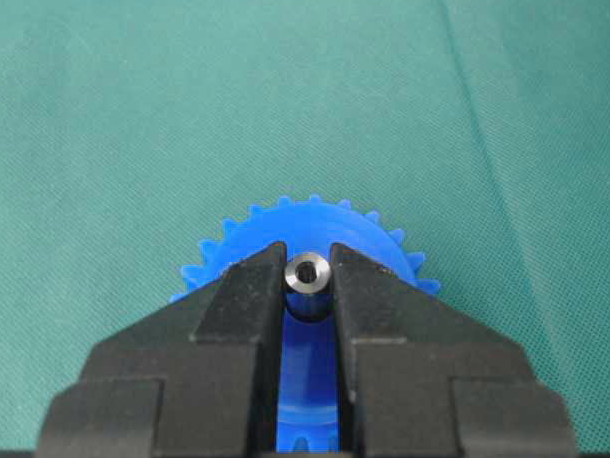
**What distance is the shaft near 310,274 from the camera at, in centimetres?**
Close to 14.9 centimetres.

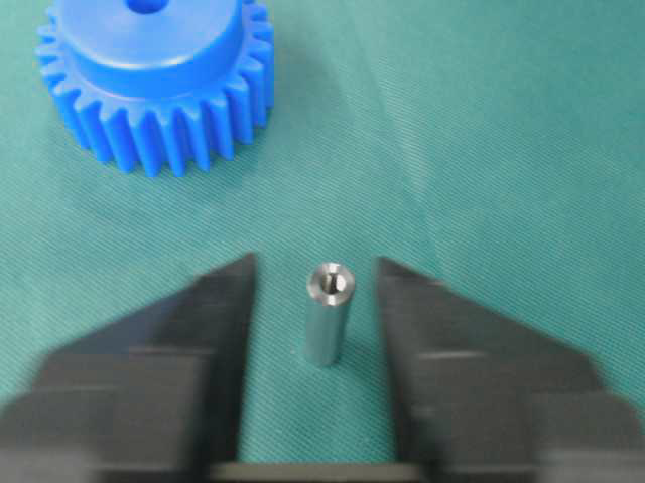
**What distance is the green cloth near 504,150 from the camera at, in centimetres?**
Close to 24.2 centimetres.

